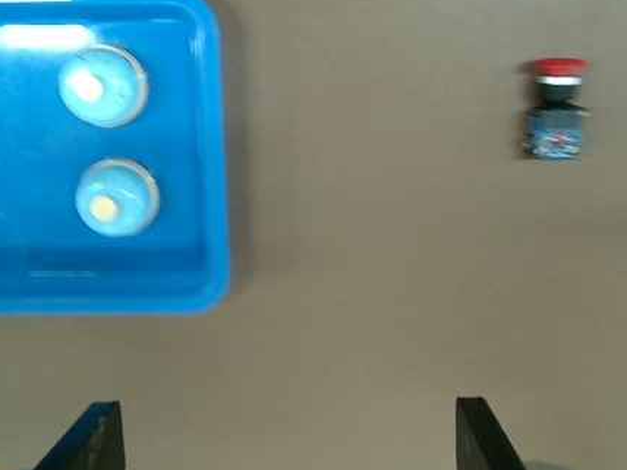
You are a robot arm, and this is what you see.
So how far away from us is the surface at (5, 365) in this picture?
21.4 inches

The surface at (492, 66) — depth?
17.7 inches

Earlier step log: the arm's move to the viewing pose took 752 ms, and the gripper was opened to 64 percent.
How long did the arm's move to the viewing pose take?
The move to the viewing pose took 752 ms.

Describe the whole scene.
A blue tray holding two round, light blue objects sits at the upper left on a plain brownish-grey surface. A small device with a red top lies by itself at the upper right. Two dark gripper fingers reach in from the bottom edge.

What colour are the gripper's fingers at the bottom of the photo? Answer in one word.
Black

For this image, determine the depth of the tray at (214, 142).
17.4 inches

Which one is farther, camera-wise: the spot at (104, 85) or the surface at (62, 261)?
The surface at (62, 261)

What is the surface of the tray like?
Smooth and shiny

